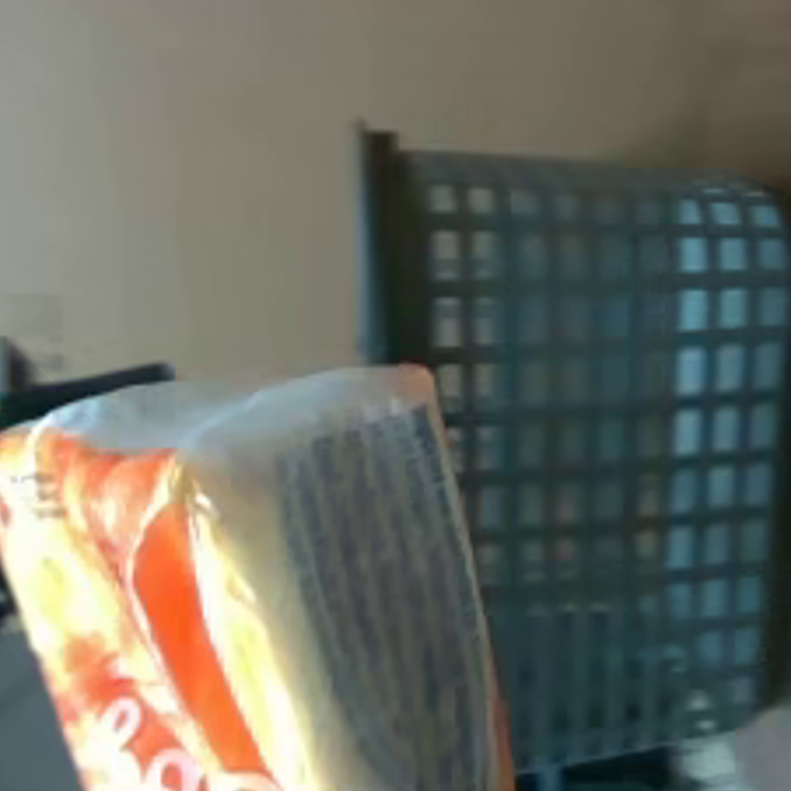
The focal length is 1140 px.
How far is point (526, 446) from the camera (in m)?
0.638
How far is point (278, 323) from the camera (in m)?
0.965
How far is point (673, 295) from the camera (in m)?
0.623
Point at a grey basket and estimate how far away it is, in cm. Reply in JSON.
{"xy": [575, 278], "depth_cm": 61.1}
